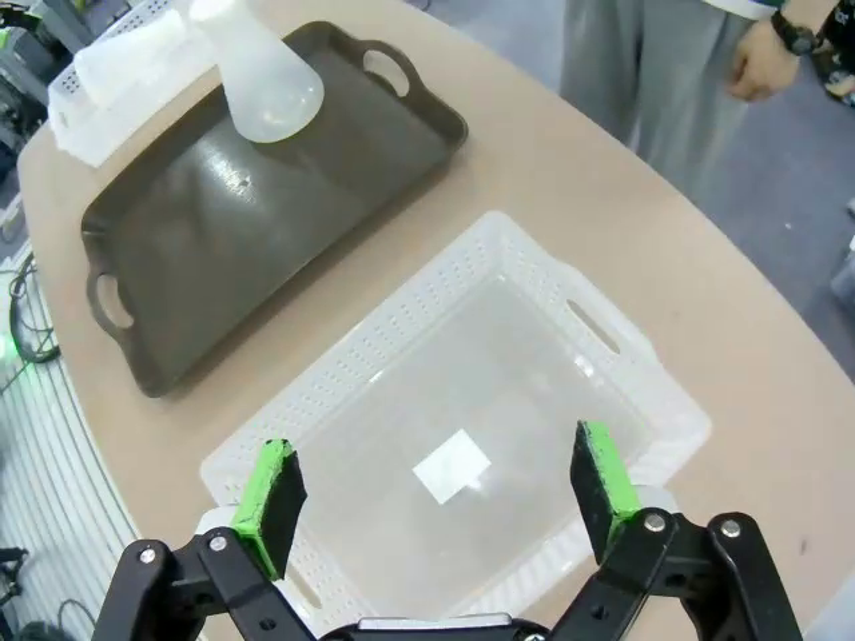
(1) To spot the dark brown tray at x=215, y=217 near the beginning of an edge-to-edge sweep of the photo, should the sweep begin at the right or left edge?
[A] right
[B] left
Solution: [B]
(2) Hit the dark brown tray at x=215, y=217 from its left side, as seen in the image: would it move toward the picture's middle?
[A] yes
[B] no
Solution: [A]
